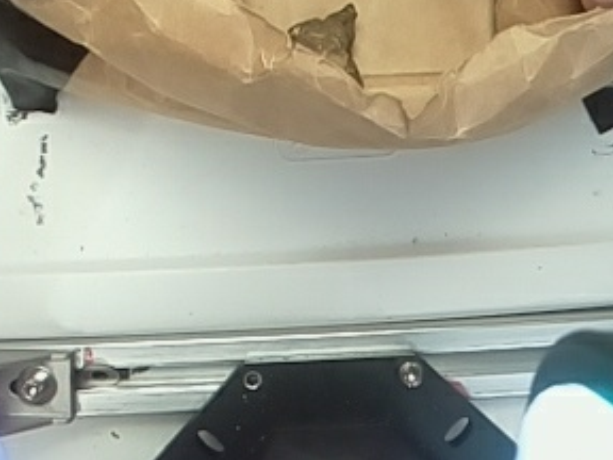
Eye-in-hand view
Tell me the distance from the viewpoint to the surface at (403, 248). -> 28.4 centimeters
Tell me the distance from the viewpoint to the surface at (599, 135). -> 28.7 centimeters
Tell me the distance from the viewpoint to the surface at (216, 148). -> 27.8 centimeters
Tell me the distance from the viewpoint to the surface at (479, 39). -> 27.9 centimeters
